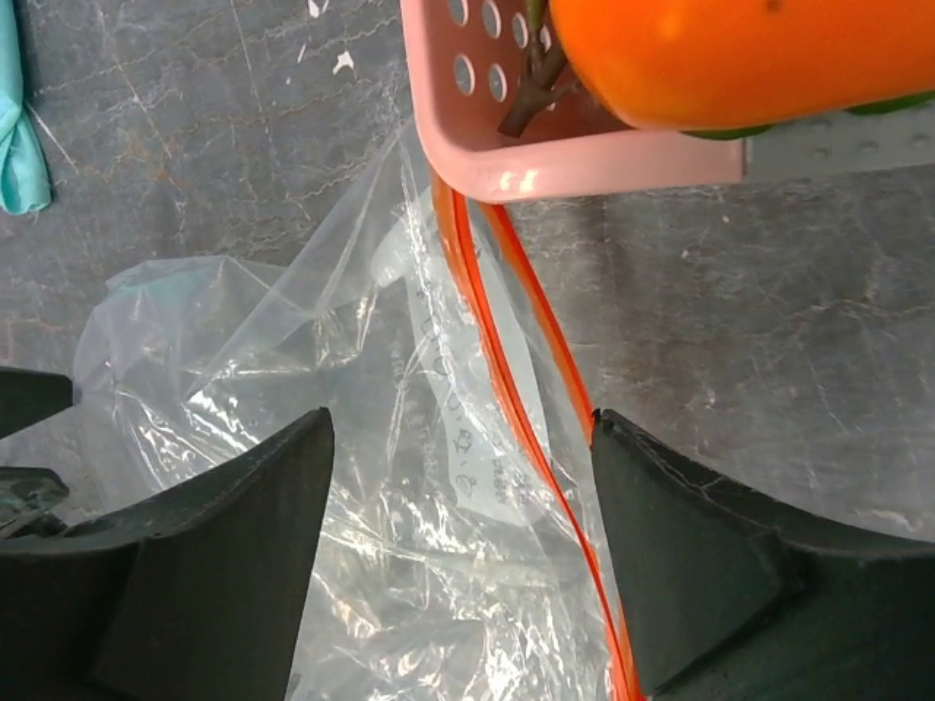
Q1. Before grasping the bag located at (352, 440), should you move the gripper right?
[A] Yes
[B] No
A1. [B]

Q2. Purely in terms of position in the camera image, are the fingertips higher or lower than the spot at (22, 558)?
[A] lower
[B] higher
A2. [B]

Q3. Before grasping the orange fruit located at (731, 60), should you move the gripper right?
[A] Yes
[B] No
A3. [A]

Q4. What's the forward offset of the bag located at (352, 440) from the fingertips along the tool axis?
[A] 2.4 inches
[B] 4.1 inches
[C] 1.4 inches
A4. [A]

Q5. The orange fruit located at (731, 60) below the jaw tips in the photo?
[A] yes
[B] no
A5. [B]

